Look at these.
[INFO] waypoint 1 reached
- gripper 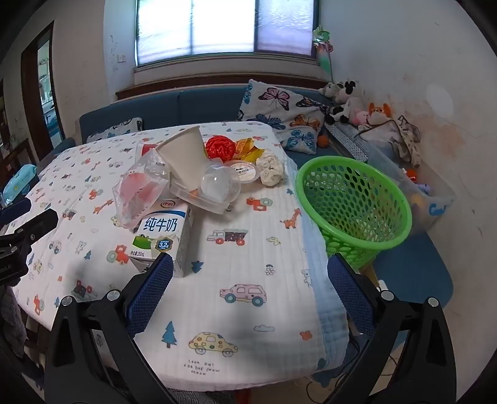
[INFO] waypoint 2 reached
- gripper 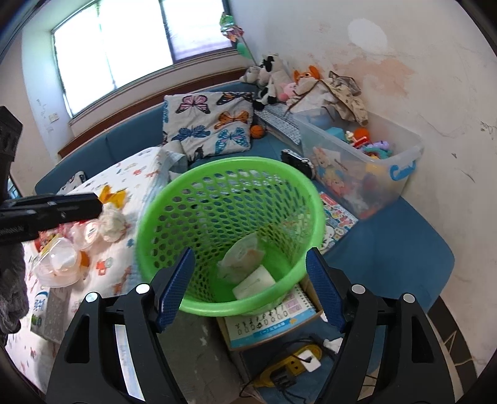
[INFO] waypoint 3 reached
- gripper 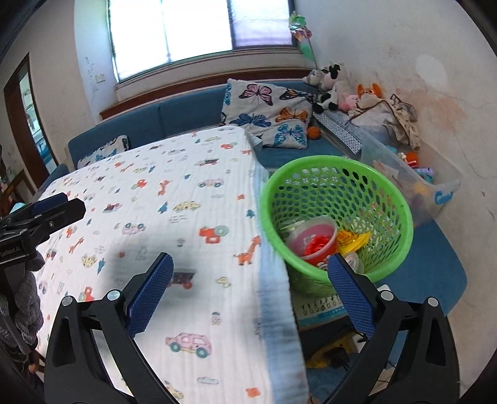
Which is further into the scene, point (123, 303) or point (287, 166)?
point (287, 166)
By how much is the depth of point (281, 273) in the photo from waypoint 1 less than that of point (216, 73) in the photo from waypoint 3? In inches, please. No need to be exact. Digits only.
50
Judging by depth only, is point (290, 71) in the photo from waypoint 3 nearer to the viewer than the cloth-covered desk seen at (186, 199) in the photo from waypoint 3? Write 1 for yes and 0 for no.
0
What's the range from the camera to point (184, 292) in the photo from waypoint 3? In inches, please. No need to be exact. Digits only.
8
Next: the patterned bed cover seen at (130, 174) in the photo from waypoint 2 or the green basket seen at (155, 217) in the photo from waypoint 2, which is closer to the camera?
green basket
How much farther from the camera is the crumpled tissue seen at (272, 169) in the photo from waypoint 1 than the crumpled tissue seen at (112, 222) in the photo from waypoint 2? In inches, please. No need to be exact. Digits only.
4
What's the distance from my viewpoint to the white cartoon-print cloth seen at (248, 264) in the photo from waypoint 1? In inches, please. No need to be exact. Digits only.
9
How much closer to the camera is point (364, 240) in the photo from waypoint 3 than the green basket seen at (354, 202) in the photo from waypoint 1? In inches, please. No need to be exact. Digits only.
6
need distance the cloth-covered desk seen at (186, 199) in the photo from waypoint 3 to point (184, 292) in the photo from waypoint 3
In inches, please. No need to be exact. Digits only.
7
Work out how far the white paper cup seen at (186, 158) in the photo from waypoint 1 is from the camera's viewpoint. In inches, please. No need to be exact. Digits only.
10
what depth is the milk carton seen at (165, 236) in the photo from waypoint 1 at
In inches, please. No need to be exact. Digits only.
8
